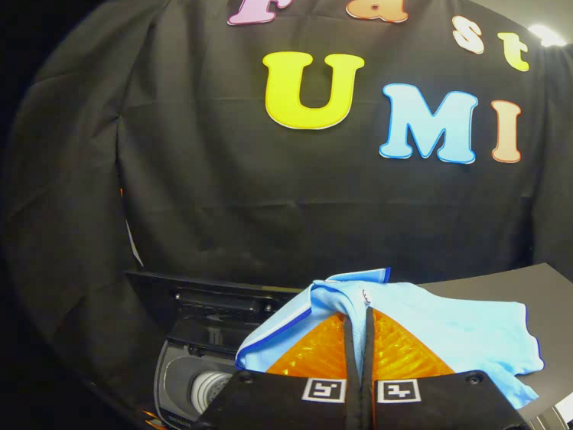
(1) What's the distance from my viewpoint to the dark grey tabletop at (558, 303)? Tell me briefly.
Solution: Looking through the camera, the dark grey tabletop at (558, 303) is about 0.184 meters away.
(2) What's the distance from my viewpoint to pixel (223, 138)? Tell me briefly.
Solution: Looking through the camera, pixel (223, 138) is about 0.739 meters away.
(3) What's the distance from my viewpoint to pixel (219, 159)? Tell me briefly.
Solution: Looking through the camera, pixel (219, 159) is about 0.758 meters away.
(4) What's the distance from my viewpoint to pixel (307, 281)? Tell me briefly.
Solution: Looking through the camera, pixel (307, 281) is about 0.920 meters away.
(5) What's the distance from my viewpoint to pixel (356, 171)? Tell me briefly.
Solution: Looking through the camera, pixel (356, 171) is about 0.786 meters away.
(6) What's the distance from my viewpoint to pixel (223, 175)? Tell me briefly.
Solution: Looking through the camera, pixel (223, 175) is about 0.777 meters away.
